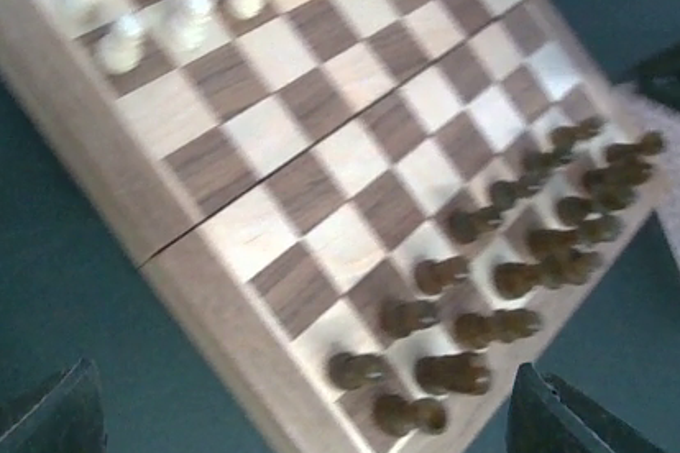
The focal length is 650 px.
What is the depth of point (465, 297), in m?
0.296
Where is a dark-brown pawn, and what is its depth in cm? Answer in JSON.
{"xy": [398, 416], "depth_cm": 25.0}
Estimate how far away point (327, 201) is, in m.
0.280
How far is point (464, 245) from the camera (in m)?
0.305
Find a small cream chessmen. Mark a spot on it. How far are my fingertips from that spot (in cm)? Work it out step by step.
Where the fingertips would meet: at (308, 405), depth ≈ 9.6 cm
Small cream chessmen: at (117, 54), depth ≈ 24.9 cm
Forward = object depth - fingertip depth = 24.9 - 9.6 = 15.3 cm
Right of the fingertips ≈ -7.3 cm
Down from the fingertips ≈ -8.3 cm
Distance = sqrt(forward^2 + right^2 + down^2) = sqrt(15.3^2 + (-7.3)^2 + (-8.3)^2) = 18.9 cm
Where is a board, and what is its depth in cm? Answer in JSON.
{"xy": [275, 171], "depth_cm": 27.3}
